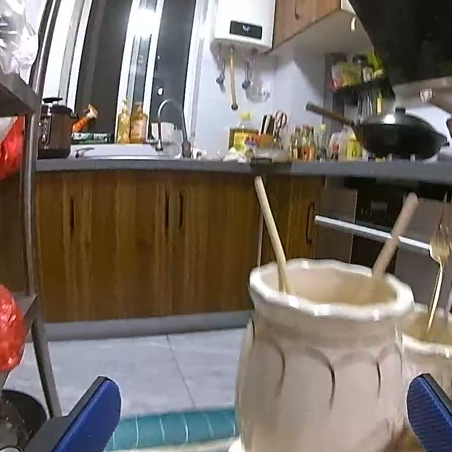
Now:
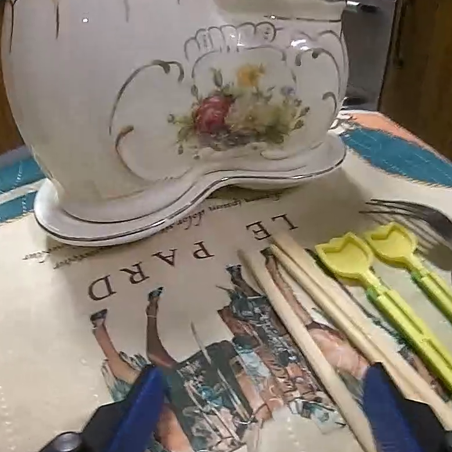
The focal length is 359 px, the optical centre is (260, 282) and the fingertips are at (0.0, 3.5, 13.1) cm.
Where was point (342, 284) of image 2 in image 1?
out of view
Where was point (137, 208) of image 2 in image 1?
out of view
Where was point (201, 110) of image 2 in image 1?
[391, 442]
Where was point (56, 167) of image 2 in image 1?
out of view
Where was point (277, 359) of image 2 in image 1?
out of view
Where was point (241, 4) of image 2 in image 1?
[425, 360]
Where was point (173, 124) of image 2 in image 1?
out of view
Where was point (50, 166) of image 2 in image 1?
out of view
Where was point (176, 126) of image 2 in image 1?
out of view
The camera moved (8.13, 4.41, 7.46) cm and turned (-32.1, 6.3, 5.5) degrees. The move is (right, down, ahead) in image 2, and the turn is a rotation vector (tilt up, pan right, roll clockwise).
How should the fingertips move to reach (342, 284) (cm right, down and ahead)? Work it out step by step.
In image 1: out of view, so can't triangulate
Depth by eye ≈ 16.1 cm
Right of the camera = (x - centre x) · depth / focal length = (342 - 260) · 16.1 / 359 = 3.7 cm
Down from the camera = (y - centre y) · depth / focal length = (284 - 282) · 16.1 / 359 = 0.1 cm
From the fingertips = (right, down, depth) - fingertips = (3.7, 0.1, 16.1) - (0.0, 3.5, 13.1) = (3.7, -3.4, 3.0) cm
Between the fingers? no
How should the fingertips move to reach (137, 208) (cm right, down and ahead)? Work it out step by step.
In image 1: out of view, so can't triangulate
Depth by eye ≈ 15.3 cm
Right of the camera ≈ -5.6 cm
Down from the camera ≈ -3.3 cm
From the fingertips = (right, down, depth) - fingertips = (-5.6, -3.3, 15.3) - (0.0, 3.5, 13.1) = (-5.6, -6.8, 2.2) cm
Between the fingers? no
